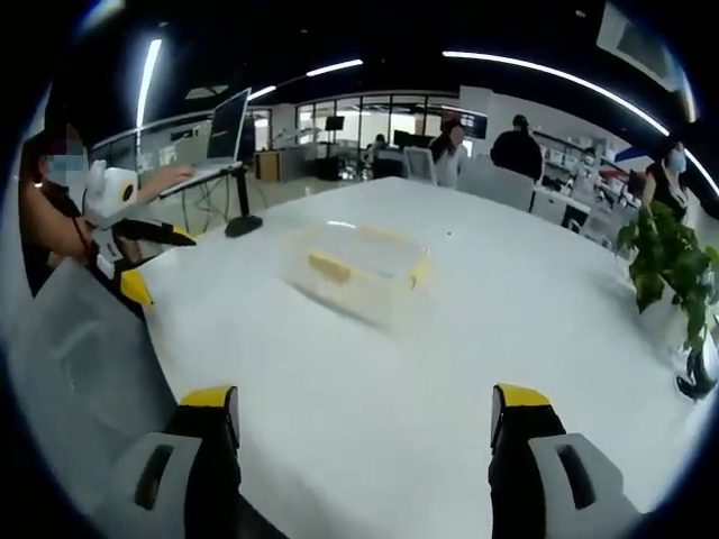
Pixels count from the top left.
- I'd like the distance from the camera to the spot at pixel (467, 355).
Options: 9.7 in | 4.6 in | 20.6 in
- 9.7 in
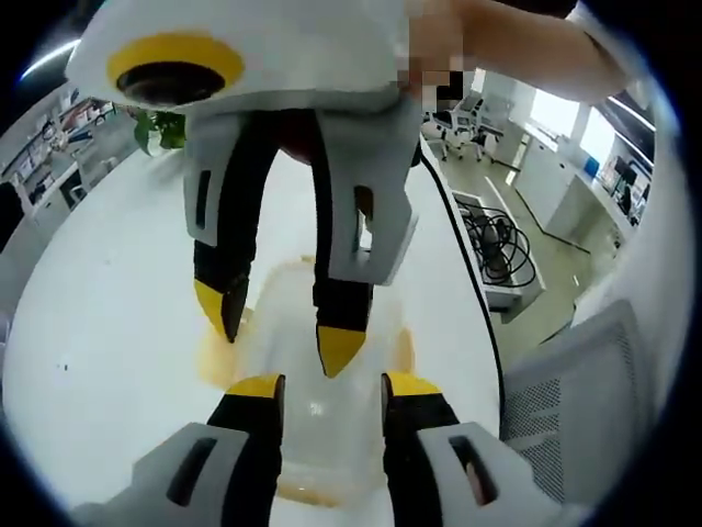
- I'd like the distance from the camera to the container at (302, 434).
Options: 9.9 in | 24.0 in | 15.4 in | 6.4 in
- 6.4 in
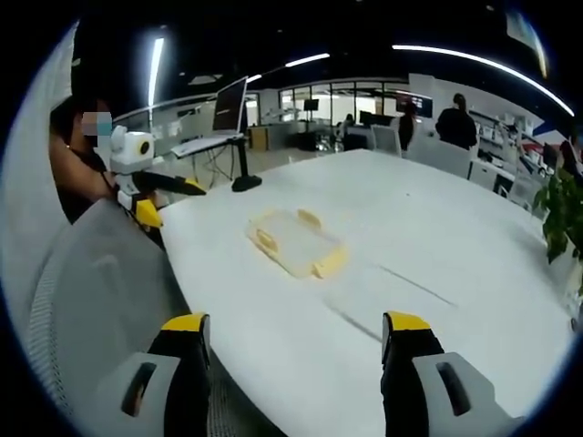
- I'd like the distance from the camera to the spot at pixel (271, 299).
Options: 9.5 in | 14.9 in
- 9.5 in
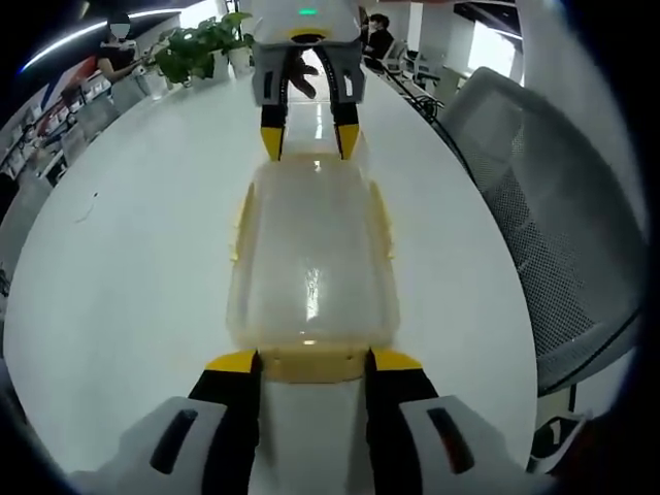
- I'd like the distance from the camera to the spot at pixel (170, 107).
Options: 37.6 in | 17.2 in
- 17.2 in
